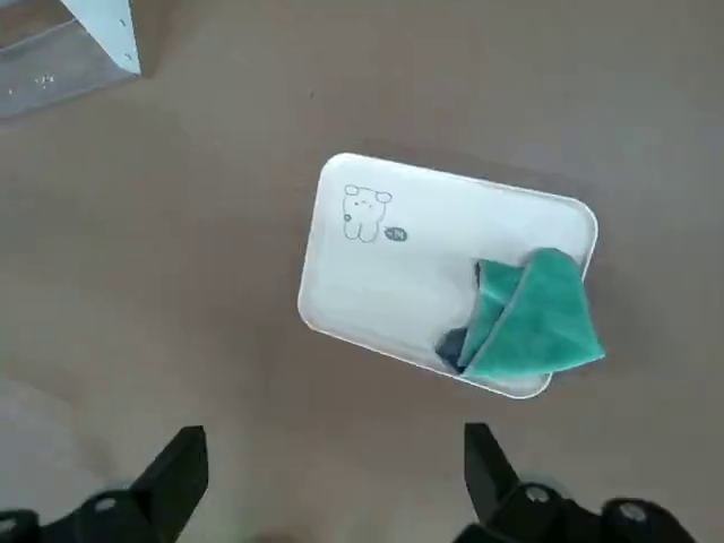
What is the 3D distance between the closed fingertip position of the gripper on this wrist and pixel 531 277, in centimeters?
33.0

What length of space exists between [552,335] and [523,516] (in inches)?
14.30

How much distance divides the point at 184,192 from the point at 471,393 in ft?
1.51

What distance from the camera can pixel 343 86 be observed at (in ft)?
1.66

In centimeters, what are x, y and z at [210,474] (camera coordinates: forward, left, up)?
(66.3, 23.3, -30.7)

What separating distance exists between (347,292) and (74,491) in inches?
26.68

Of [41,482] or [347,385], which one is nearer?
[347,385]

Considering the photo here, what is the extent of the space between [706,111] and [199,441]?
0.48m

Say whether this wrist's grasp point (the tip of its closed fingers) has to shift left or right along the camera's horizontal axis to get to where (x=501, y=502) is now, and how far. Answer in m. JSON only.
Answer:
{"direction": "right", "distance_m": 0.039}

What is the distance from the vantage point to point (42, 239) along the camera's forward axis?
725mm

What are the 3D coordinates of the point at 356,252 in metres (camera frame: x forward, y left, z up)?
(0.527, 0.008, 0.025)

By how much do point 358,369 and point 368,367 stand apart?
1.4 centimetres

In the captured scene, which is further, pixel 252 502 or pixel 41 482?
pixel 41 482

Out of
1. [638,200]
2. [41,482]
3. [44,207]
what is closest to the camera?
[638,200]

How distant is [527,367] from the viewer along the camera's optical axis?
1.416ft

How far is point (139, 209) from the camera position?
640 mm

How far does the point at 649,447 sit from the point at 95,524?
1.678ft

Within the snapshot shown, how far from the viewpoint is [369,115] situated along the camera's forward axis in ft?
1.64

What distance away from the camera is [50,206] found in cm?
70.7

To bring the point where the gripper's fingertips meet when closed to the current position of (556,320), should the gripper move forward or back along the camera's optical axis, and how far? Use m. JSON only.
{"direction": "forward", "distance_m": 0.261}

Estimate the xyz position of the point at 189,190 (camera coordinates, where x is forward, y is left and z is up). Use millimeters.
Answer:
(603, 240, 115)

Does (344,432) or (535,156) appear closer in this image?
(535,156)

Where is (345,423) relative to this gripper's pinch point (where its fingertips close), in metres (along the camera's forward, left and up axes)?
(0.411, 0.015, -0.140)

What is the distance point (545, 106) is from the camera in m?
0.43

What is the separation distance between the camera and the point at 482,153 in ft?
1.51

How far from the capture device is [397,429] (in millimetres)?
541

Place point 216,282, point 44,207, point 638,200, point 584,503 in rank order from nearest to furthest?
point 638,200, point 584,503, point 216,282, point 44,207
